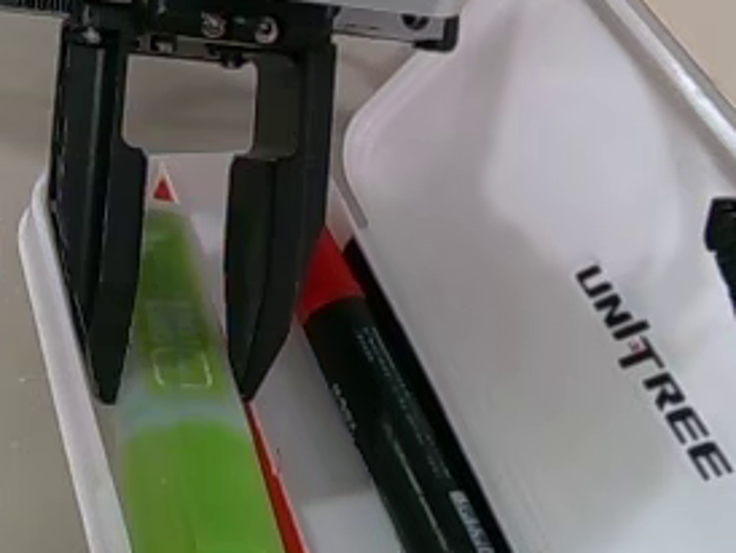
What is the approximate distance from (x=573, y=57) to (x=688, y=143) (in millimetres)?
35

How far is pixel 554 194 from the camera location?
253 millimetres

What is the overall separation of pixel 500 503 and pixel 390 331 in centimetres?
4.8

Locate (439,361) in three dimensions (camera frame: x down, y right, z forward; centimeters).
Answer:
(2.0, 1.7, 26.6)

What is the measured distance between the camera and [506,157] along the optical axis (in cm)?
26.3

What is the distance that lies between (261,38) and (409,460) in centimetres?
9.8

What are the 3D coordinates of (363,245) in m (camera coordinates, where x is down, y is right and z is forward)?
(-0.009, -0.001, 0.286)

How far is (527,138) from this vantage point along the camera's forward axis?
0.26 meters

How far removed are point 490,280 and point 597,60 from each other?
0.06 meters

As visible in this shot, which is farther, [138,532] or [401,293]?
[401,293]

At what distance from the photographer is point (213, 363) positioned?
0.682 ft

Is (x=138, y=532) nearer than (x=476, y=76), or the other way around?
(x=138, y=532)

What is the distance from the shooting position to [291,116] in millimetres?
207

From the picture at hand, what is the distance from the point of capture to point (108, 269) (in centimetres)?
19.3

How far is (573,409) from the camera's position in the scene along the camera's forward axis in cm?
24.3

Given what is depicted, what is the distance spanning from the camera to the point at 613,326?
24.1cm

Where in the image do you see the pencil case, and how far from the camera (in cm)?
(648,393), 23.4 cm

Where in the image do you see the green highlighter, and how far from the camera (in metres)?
[184,455], 0.190 metres
